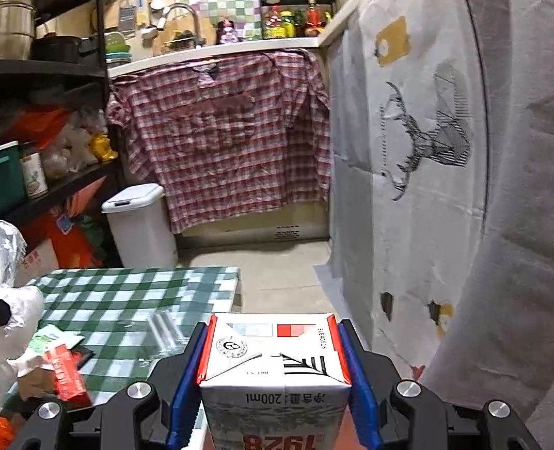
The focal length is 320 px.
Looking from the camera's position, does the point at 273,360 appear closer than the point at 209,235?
Yes

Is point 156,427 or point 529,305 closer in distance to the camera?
point 156,427

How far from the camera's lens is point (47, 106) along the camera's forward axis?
0.759 m

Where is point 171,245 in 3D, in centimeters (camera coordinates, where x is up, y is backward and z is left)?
(-7.6, -116.6, 40.5)

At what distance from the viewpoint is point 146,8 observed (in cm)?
138.3

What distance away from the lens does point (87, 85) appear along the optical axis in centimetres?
100.4

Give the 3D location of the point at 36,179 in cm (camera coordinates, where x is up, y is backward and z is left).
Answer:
(13.5, -64.9, 62.3)

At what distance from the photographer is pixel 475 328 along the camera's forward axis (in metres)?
0.223

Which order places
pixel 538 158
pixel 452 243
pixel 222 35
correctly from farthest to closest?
pixel 222 35, pixel 452 243, pixel 538 158

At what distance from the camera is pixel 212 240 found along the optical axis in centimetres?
132.9

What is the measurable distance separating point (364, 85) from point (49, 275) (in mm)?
770

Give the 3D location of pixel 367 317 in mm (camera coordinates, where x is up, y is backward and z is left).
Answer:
(-214, -702, -215)

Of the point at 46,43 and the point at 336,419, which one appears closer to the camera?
the point at 336,419

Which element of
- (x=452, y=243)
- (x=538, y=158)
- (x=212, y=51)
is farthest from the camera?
(x=212, y=51)

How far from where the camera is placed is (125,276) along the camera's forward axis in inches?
21.93

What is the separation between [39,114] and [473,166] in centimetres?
101.7

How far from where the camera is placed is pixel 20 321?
6.44 inches

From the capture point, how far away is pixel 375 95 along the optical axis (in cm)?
49.7

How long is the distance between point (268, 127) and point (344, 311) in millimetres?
686

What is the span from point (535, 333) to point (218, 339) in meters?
0.237

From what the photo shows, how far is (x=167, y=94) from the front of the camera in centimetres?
105.3

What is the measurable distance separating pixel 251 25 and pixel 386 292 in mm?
1604

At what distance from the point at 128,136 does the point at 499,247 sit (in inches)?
48.01
